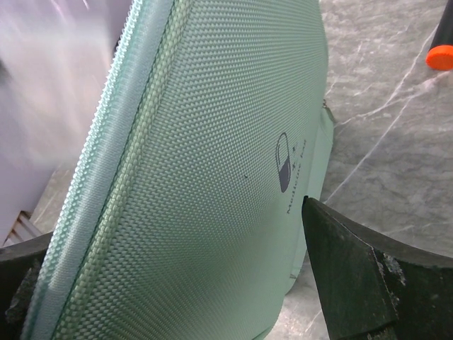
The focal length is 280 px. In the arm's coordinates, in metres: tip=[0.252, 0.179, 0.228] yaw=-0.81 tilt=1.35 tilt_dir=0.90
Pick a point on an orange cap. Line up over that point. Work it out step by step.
Orange cap: pixel (439, 58)
Where the gripper would land: (327, 253)
Error right in the picture ≈ 0.156 m
Error up in the picture ≈ 0.195 m
Picture right, in the arm's axes = (cos(yaw), sin(yaw)) = (cos(-0.81), sin(-0.81)) = (0.689, -0.724)
Picture up, in the arm's axes = (-sin(yaw), cos(yaw)) = (0.724, 0.689)
Move = error right × picture right + error up × picture up = 0.156 × (0.689, -0.724) + 0.195 × (0.724, 0.689) = (0.249, 0.021) m
New position = tip + move = (0.252, 0.179) + (0.249, 0.021) = (0.501, 0.200) m
Length of the move = √(0.249² + 0.021²) = 0.250 m
Already lined up (within 0.02 m)? 0.250 ≥ 0.02, so no
